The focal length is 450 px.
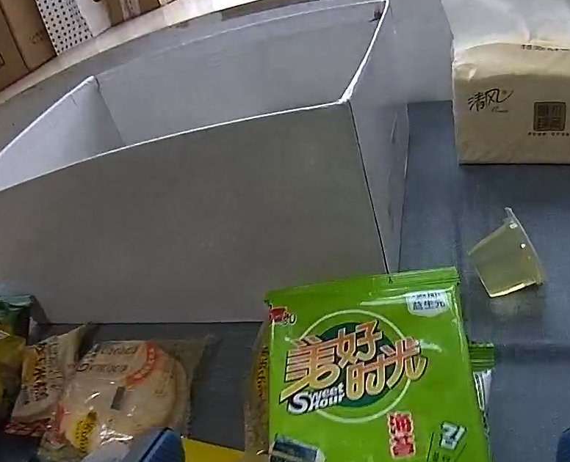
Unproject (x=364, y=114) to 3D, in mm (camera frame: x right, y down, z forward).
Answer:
(31, -49, 181)

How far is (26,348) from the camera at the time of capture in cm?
27.7

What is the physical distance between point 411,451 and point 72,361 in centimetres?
22.3

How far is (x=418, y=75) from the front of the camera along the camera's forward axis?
409 mm

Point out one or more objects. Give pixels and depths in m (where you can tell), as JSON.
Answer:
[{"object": "clear jelly cup", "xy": [510, 263]}, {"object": "tissue pack", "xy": [543, 102], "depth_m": 0.259}, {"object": "white box", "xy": [198, 204], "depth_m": 0.203}]

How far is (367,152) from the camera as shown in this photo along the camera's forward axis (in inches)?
7.02

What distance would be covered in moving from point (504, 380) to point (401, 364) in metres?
0.068

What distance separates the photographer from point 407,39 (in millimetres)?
390

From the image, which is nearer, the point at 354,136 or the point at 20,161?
the point at 354,136

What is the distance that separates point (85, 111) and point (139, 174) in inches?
10.05

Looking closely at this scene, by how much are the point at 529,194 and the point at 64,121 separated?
0.386 meters

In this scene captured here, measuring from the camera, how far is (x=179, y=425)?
0.204 m

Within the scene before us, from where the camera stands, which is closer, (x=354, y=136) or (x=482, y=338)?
(x=354, y=136)

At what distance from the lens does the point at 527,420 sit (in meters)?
0.158

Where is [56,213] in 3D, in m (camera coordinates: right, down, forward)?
(-0.127, -0.014, 0.229)

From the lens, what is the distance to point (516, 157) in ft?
0.962

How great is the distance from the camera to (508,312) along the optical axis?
0.204m

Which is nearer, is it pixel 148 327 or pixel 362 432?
pixel 362 432
